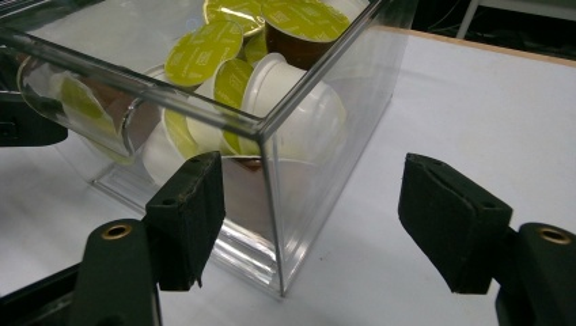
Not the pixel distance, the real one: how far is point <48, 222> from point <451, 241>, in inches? Close to 8.6 inches.
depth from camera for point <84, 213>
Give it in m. It's roughly 0.185 meters from the lens.
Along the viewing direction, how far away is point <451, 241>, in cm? Approximately 7.5 centimeters.
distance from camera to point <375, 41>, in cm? 12.7 centimeters or so.
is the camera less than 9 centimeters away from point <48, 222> nope
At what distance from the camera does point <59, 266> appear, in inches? 6.4 inches from the camera.
